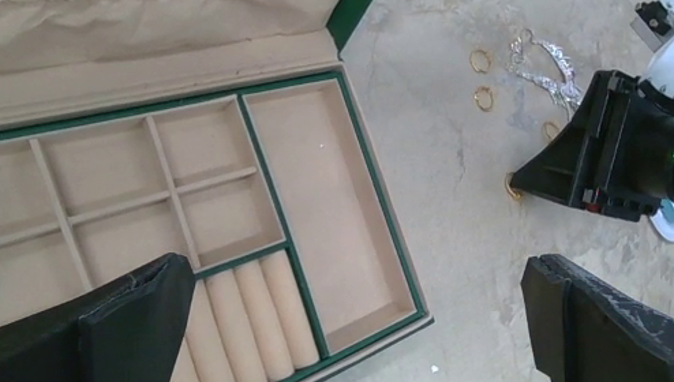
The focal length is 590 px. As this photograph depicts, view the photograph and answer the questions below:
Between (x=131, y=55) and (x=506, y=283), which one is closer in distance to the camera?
(x=131, y=55)

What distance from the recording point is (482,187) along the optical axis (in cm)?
46.5

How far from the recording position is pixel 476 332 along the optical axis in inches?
17.13

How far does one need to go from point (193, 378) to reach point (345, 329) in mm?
89

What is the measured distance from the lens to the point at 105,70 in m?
0.290

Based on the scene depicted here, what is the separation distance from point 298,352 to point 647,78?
0.296m

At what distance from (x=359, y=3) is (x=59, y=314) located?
0.261 meters

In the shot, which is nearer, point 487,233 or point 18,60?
point 18,60

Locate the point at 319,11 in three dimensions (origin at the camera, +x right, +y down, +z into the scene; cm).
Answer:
(-0.9, -10.2, 33.1)

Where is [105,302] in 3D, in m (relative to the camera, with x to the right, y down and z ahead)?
(-0.041, 0.020, 0.110)

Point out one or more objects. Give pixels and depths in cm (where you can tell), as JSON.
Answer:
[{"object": "green box", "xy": [307, 190], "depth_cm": 34.6}, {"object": "rings", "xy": [480, 60]}]

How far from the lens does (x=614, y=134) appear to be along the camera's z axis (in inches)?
14.91

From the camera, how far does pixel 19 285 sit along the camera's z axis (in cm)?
27.1

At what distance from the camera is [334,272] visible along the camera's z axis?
1.128 ft

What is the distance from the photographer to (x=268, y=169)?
0.320 m

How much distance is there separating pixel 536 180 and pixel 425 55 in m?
0.134

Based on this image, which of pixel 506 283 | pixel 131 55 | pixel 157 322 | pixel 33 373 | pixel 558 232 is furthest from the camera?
pixel 558 232

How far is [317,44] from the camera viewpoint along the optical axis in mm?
348
